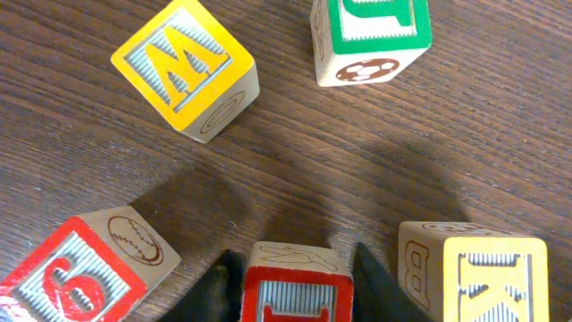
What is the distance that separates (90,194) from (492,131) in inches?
6.29

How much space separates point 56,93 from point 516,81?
0.604 ft

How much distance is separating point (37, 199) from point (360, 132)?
0.415 feet

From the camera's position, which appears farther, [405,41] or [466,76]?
[466,76]

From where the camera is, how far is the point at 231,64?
3.31 inches

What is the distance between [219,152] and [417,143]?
78 mm

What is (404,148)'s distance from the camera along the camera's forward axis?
11.5 centimetres

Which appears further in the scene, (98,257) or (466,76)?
(466,76)

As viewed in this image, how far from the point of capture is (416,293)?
95 mm

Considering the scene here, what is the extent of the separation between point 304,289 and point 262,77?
78 mm

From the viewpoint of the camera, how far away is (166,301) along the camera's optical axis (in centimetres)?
10.8

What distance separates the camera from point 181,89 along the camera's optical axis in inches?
3.28

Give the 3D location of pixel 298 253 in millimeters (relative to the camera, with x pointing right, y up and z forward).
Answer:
(4, -31, 98)

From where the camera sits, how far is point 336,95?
0.378ft

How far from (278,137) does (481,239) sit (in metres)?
0.074

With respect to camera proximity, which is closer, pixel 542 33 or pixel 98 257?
pixel 98 257

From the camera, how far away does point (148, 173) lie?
111 mm

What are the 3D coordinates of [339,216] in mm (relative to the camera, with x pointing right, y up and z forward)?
(20, -21, 112)

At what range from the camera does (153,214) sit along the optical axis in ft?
0.360

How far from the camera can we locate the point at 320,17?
97 mm

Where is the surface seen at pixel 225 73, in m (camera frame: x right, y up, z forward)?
(-0.018, 0.025, 0.084)
